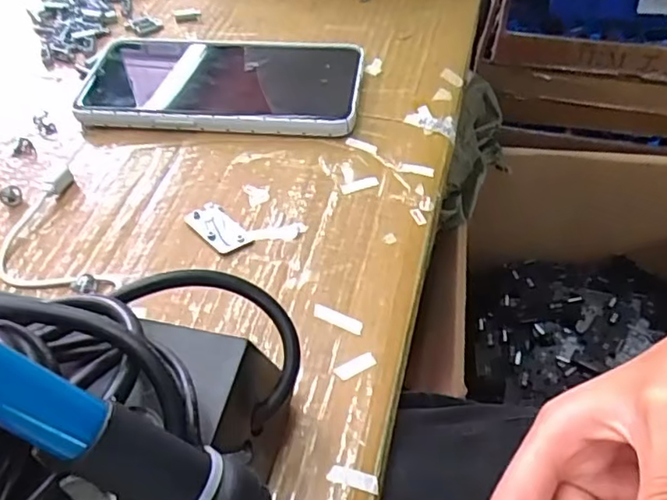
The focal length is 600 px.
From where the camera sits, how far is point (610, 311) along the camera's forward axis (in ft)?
2.847

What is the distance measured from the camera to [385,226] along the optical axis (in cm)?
29.7

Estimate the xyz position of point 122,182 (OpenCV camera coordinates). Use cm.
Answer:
(-11.3, -3.6, 32.3)

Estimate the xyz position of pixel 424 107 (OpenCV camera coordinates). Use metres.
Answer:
(0.052, -0.082, 0.348)

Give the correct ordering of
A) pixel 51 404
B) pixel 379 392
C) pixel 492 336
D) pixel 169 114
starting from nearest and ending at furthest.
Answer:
pixel 51 404, pixel 379 392, pixel 169 114, pixel 492 336

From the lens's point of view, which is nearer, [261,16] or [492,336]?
[261,16]

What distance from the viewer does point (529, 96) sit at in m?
0.913

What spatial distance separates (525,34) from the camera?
2.871 feet

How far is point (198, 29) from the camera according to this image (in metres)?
0.421

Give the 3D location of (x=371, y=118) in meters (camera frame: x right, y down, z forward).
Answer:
(0.022, -0.075, 0.347)

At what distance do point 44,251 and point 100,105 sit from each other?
0.327ft

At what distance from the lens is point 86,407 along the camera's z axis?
0.135 meters

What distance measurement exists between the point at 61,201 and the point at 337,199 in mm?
145

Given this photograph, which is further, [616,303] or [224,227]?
[616,303]

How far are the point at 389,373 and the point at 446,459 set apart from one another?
0.187 meters

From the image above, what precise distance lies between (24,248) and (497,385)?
2.339 ft

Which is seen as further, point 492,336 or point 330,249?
point 492,336

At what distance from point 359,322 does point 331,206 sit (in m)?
0.070

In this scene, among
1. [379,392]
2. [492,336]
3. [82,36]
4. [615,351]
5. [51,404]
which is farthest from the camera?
[492,336]

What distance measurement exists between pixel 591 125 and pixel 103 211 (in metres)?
0.816

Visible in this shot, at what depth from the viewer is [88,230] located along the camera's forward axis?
30.4cm

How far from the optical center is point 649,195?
938mm

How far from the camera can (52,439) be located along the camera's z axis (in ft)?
0.425
